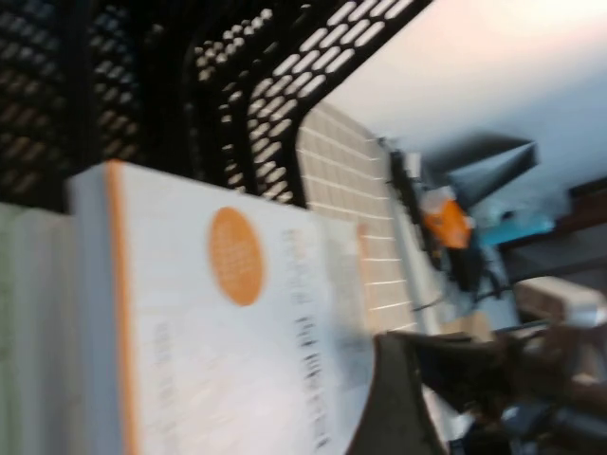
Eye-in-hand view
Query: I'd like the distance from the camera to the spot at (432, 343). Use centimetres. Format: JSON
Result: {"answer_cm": 43.6}
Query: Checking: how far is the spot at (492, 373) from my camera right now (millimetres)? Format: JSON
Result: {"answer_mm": 420}
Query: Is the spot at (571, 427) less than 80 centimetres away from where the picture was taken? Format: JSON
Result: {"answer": true}
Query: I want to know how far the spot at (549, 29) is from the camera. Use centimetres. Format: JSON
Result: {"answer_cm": 84.5}
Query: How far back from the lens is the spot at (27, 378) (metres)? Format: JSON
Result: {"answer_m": 0.275}
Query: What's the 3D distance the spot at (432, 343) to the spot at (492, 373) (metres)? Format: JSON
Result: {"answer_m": 0.047}
